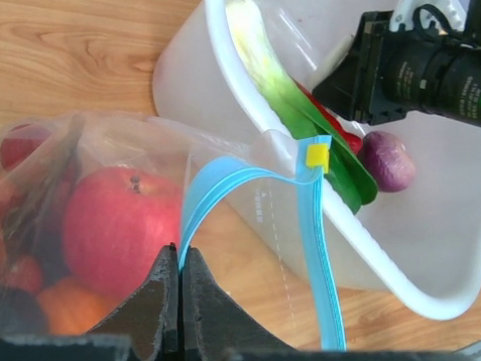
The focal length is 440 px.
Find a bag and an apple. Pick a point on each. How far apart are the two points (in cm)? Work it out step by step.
Bag: at (84, 189), depth ~ 23.4 cm
Apple: at (122, 212), depth ~ 22.6 cm
Offset across the image ~ 2.5 cm
Depth offset = 23.4 - 22.6 = 0.8 cm
Distance = sqrt(offset across the image**2 + depth offset**2) = sqrt(2.5**2 + 0.8**2) = 2.6 cm
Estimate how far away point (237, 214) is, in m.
0.433
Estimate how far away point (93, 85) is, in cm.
37.7
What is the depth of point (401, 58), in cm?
36.6
